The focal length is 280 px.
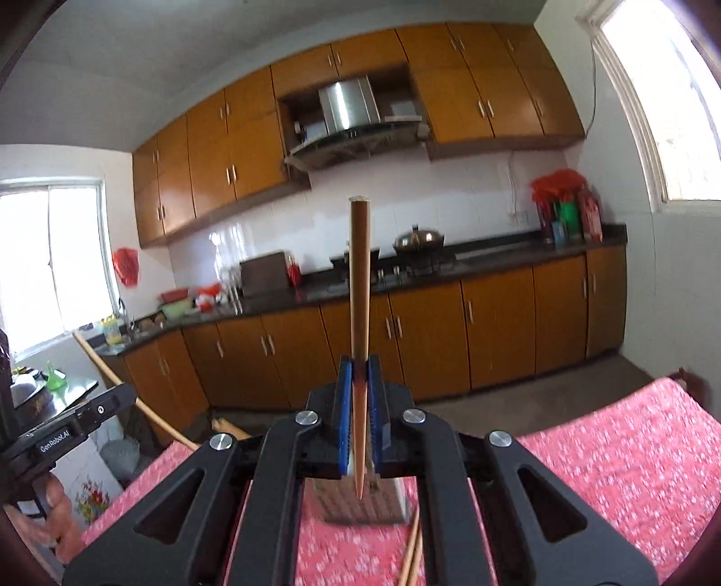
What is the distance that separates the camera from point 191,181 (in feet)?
5.575

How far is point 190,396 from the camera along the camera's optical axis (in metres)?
1.687

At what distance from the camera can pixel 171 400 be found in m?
1.494

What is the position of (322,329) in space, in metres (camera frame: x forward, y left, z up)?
(1.521, 0.205, -0.201)

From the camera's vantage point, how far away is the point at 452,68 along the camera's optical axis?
4.094 ft

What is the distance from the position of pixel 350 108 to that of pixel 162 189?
1.625m

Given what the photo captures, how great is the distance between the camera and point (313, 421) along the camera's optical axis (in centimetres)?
7.2

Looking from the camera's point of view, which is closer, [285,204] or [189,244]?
[285,204]

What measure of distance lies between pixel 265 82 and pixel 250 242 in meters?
1.271

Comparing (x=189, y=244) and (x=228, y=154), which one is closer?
(x=228, y=154)

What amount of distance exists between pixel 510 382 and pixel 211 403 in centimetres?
215.9

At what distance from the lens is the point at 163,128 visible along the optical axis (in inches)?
65.00

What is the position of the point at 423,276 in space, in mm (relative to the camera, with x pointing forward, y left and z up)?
(1427, -329, 87)

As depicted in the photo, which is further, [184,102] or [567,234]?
[184,102]

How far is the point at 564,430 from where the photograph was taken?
0.359 metres

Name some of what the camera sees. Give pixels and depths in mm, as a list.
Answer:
- wok [419, 239]: 1515 mm

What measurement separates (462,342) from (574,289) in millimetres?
739

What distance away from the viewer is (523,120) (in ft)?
4.103
